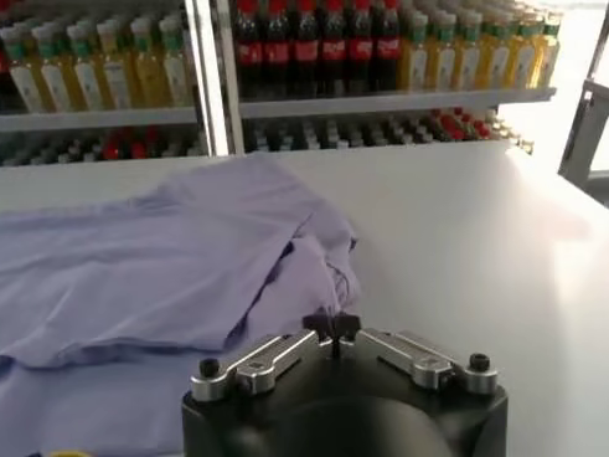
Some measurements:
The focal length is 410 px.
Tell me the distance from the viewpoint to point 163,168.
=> 0.563 m
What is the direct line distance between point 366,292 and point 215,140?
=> 0.769 m
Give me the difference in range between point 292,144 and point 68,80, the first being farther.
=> 0.231 m
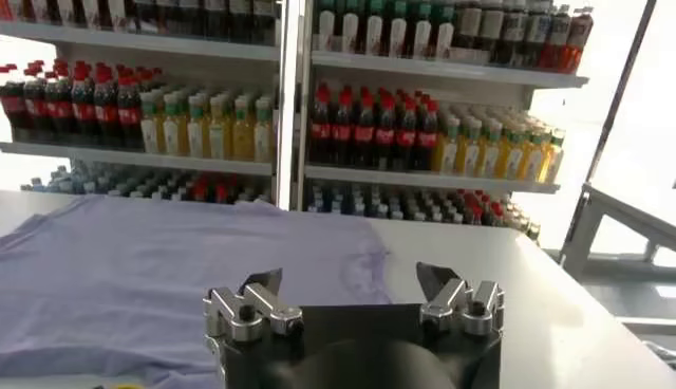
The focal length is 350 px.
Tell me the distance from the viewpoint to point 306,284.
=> 0.389 m
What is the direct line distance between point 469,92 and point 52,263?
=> 1.060 m
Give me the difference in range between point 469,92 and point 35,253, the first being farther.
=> 0.659 m
